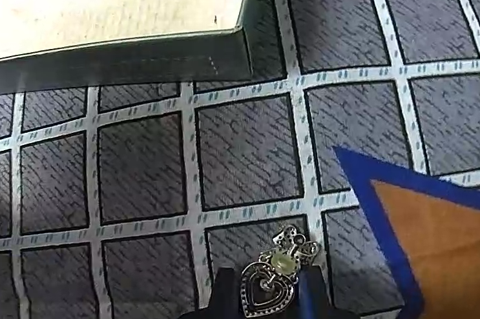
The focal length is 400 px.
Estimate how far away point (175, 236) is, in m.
0.111
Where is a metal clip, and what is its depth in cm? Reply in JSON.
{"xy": [267, 281], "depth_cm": 10.8}
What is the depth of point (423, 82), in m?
0.114
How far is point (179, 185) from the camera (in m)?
0.114
